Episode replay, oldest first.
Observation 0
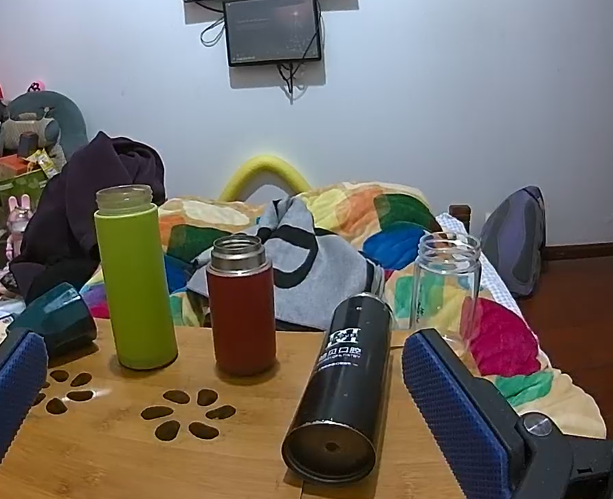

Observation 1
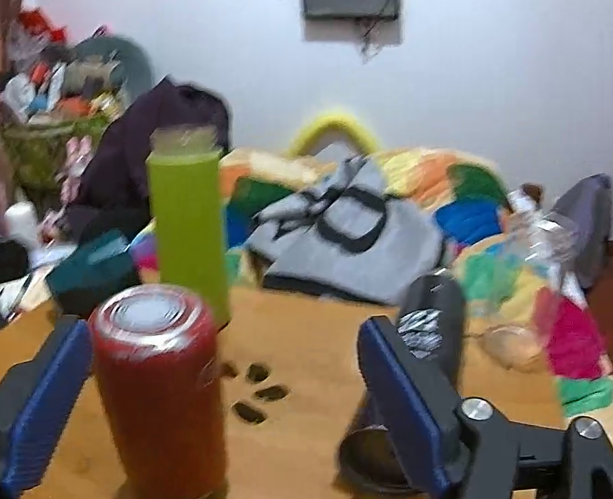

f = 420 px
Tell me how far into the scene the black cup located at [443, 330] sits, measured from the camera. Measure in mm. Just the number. 290
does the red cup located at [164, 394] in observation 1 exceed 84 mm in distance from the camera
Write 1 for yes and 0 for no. 1
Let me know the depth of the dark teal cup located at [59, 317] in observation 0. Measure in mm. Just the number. 392
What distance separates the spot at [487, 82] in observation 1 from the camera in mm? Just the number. 1601
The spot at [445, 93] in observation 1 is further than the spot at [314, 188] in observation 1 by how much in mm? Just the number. 882
